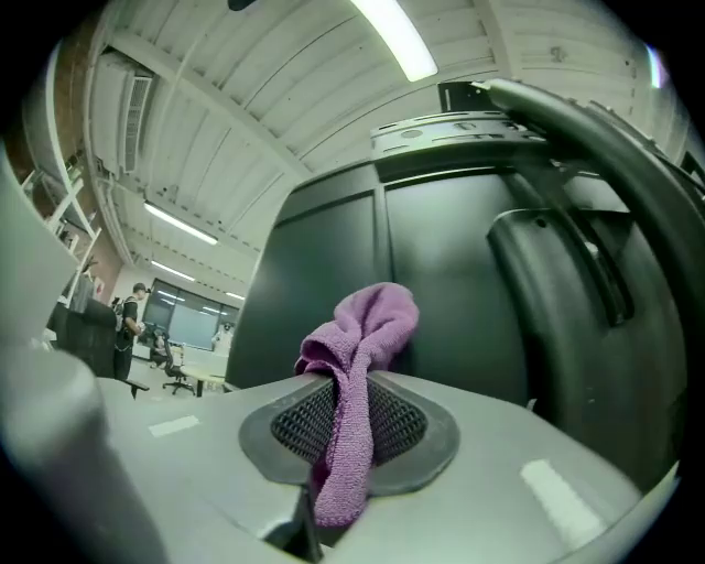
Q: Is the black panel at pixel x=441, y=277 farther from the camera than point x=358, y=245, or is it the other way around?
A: Point x=358, y=245 sits farther back.
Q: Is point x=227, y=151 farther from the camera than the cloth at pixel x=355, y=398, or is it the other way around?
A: Point x=227, y=151 sits farther back.
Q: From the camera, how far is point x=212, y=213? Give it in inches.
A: Around 78.8 inches.
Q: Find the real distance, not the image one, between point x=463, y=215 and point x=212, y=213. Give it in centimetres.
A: Straight line: 307.6 centimetres.
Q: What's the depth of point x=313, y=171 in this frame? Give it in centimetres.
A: Point x=313, y=171 sits about 157.7 centimetres away.
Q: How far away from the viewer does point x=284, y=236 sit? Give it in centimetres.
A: Depth: 31.2 centimetres.
